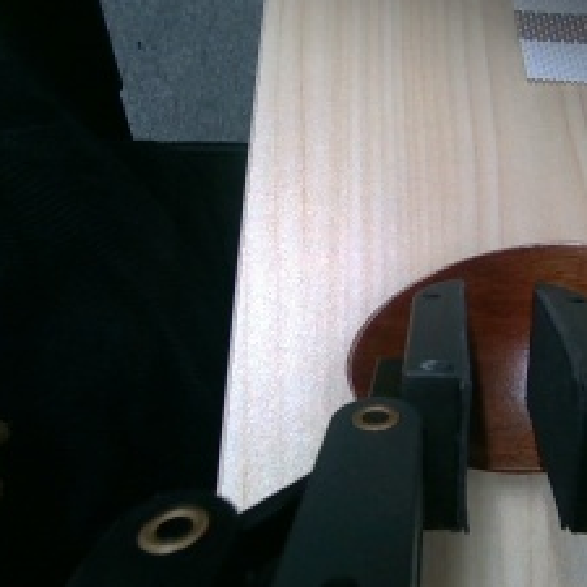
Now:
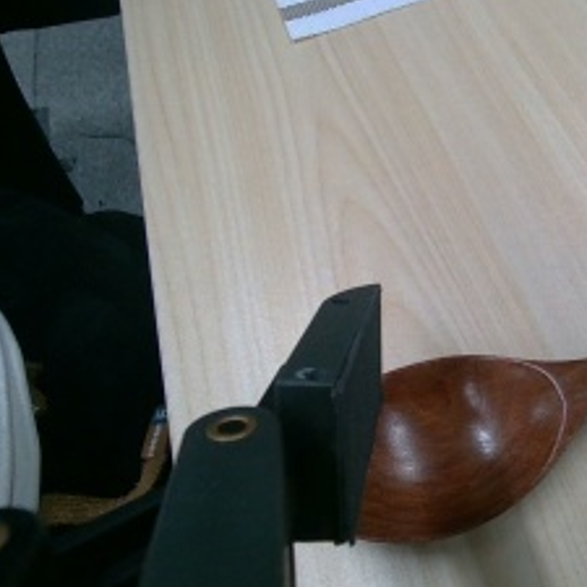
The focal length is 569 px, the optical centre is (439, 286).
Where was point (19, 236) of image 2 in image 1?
[30, 177]
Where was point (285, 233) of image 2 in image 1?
hidden
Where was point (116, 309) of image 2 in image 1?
[135, 331]
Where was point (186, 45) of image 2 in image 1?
[359, 16]
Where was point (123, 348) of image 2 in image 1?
[131, 398]
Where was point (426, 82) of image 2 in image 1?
out of view
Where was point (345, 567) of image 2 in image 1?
out of view
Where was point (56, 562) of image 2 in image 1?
on the gripper
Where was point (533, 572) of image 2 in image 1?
out of view
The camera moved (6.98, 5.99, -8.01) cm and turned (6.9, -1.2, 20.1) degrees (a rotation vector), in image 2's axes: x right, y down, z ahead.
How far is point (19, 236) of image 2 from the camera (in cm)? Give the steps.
Same point in image 1: (30, 177)
Lens distortion: small
Without the rotation = (30, 177) rotated by (-6.9, 1.2, -20.1) degrees = (47, 388)
Disparity in y = 388 - 236 = 152 px
Pixels from centre = 388 - 286 = 102 px
Depth = (focal length * move down - pixels from centre * move ahead) / disparity = (569 * 5.99 - 102 * (-8.01)) / 152 = (3408.31 - (-817.02)) / 152 = 4225.33 / 152 = 27.8 cm
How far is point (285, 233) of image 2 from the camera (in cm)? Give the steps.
Same point in image 1: hidden, so can't triangulate
Depth: about 18.4 cm
